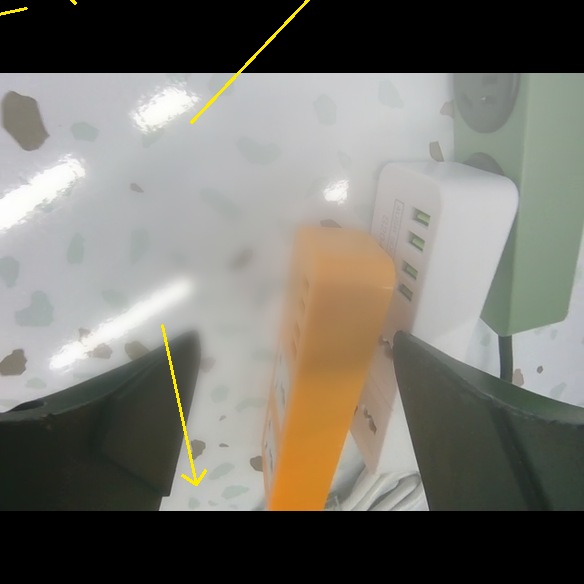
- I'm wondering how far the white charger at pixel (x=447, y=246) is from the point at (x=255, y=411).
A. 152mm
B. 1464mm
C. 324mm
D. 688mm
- A
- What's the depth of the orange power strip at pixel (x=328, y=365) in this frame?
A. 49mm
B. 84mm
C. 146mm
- C
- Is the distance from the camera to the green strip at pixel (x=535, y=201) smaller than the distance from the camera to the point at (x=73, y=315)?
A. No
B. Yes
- B
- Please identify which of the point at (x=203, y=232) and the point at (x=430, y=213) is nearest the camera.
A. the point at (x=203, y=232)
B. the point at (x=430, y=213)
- B
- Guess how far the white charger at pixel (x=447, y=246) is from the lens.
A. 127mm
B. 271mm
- A
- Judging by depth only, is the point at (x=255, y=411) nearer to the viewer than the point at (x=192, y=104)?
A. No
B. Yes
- A
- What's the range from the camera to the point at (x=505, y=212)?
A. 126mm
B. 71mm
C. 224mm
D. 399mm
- A
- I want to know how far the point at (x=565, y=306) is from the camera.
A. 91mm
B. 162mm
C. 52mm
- B
